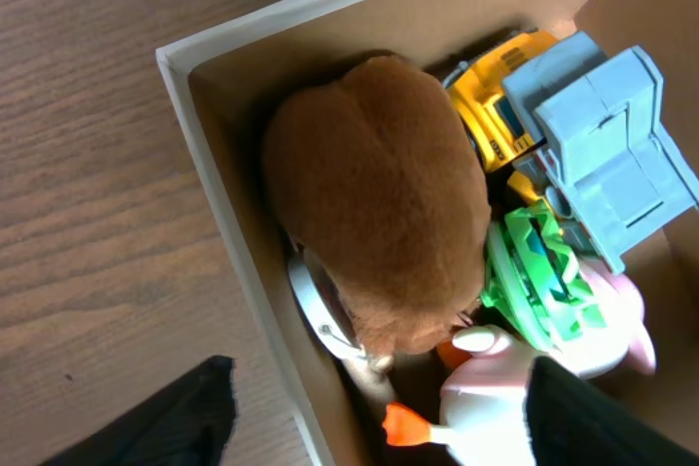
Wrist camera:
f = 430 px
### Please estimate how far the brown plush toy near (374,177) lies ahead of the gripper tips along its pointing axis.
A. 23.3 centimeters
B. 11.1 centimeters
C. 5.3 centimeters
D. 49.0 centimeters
C

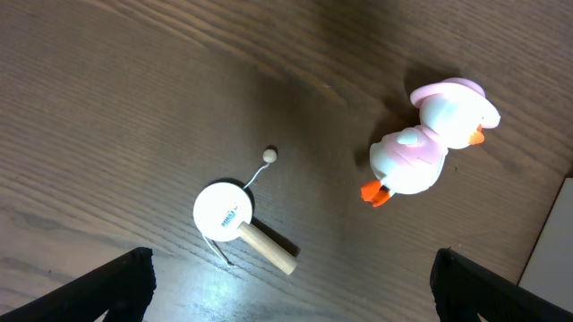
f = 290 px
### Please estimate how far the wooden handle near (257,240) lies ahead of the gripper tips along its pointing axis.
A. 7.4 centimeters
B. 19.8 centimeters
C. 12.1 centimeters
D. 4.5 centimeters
C

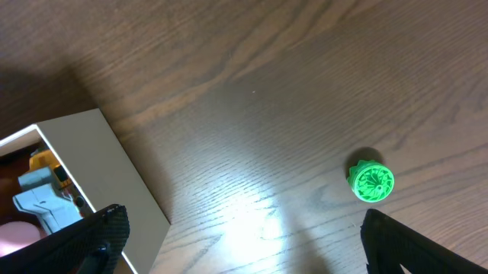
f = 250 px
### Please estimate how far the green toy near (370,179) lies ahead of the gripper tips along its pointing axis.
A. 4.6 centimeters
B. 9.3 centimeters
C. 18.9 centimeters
C

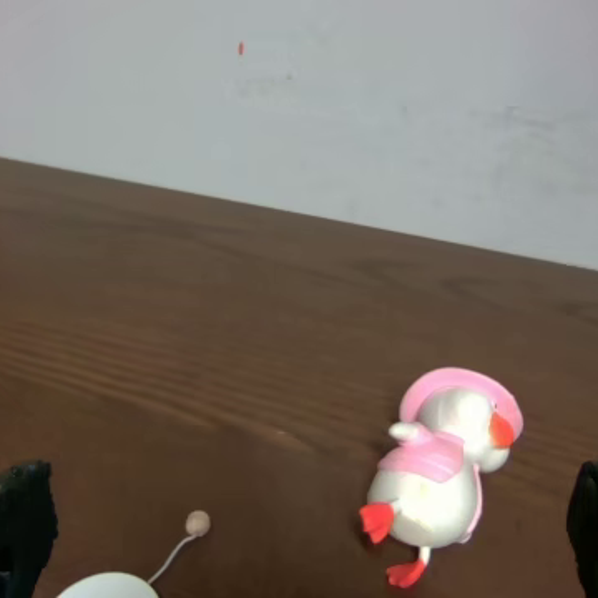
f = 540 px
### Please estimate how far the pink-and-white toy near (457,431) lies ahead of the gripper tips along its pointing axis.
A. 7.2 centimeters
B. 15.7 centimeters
B

